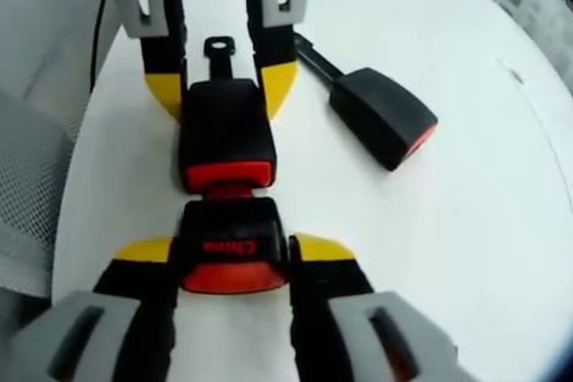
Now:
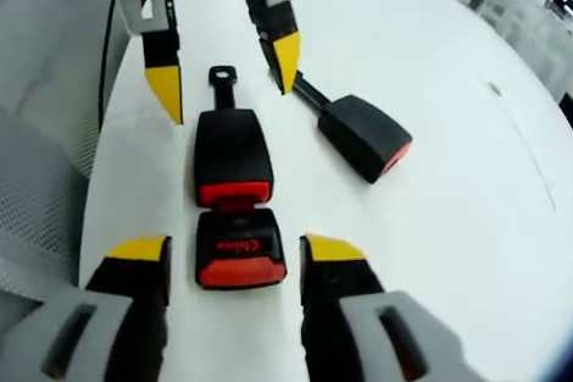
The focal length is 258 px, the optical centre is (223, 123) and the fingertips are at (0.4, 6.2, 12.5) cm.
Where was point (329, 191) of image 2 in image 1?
[341, 175]
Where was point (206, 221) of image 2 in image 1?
[193, 214]
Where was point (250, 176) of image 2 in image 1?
[248, 155]
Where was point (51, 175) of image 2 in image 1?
[45, 161]
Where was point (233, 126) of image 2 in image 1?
[230, 99]
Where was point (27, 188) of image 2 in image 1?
[19, 175]
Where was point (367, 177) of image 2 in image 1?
[386, 163]
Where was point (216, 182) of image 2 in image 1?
[207, 162]
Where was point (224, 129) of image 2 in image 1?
[219, 103]
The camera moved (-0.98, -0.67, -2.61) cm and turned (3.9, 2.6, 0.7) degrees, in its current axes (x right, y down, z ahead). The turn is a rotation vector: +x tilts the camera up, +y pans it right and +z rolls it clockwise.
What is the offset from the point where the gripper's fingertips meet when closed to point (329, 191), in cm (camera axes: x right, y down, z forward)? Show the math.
In image 1: (341, 175)
Lens distortion: too large to triangulate
Estimated depth ≈ 17.8 cm
Right of the camera ≈ 8.0 cm
Down from the camera ≈ 5.1 cm
From the fingertips = (right, down, depth) - fingertips = (8.0, 5.1, 17.8) - (0.4, 6.2, 12.5) = (7.6, -1.1, 5.3) cm
If I closed now, would that point be between the fingertips? no
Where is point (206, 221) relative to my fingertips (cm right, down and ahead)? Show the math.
In image 1: (193, 214)
Lens distortion: small
Corrected for the turn = (193, 214) rotated by (-3.9, -2.6, -0.7) degrees = (181, 235)
Disparity in x = 181 - 206 = -25 px
Pixels from centre = 181 - 223 = -42 px
Depth = (focal length · move right - pixels from centre · move ahead) / disparity = (258 · (-0.98) - (-42) · (-2.61)) / (-25) = (-252.84 - 109.62) / (-25) = -362.46 / (-25) = 14.5 cm
Right of the camera ≈ -1.0 cm
Down from the camera ≈ 5.8 cm
From the fingertips = (right, down, depth) - fingertips = (-1.0, 5.8, 14.5) - (0.4, 6.2, 12.5) = (-1.4, -0.4, 2.0) cm
If I closed now, would that point be between the fingertips? no
